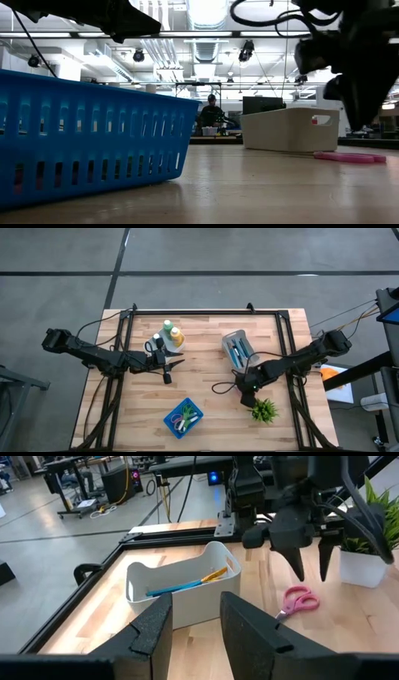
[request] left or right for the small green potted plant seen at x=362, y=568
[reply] right
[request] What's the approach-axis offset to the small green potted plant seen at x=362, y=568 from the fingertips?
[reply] around 275 mm
